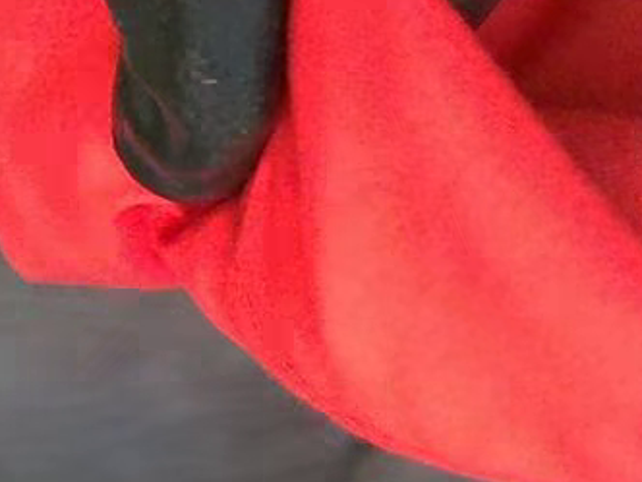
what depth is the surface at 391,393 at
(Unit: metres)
0.071 metres
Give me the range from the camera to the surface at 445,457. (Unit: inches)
3.0 inches
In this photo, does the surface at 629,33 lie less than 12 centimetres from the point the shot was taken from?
yep
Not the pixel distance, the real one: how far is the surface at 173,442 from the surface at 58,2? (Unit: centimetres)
40.1 centimetres
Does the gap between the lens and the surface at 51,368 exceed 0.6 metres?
nope
